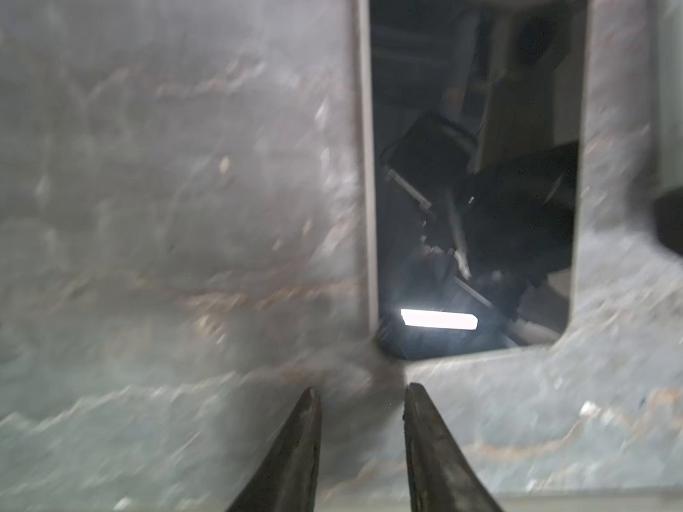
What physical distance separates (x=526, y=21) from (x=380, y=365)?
0.381ft

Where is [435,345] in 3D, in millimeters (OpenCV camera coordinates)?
(33, 29, 100)

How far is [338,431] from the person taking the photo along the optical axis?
0.101 meters

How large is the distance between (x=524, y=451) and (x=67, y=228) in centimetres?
16.6

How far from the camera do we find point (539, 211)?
97 millimetres

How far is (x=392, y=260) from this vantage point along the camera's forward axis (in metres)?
0.094

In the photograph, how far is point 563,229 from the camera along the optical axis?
9.9cm

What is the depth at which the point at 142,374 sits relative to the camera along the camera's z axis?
0.301ft

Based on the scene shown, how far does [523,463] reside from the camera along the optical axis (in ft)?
0.365

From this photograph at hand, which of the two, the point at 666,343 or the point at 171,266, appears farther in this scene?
the point at 666,343

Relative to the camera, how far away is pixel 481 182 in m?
0.093

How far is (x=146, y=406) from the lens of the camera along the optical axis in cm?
9.3

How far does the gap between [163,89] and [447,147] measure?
84mm

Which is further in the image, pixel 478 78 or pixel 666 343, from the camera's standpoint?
pixel 666 343

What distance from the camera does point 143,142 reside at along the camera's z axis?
8.3 centimetres

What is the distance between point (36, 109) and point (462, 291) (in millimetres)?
130

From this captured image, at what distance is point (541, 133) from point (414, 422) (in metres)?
0.096

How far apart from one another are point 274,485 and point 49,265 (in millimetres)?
80

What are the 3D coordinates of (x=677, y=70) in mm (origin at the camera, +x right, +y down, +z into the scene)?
(124, -64, 95)

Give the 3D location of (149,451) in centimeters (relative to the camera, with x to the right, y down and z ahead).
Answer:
(-5.7, 5.5, 9.5)
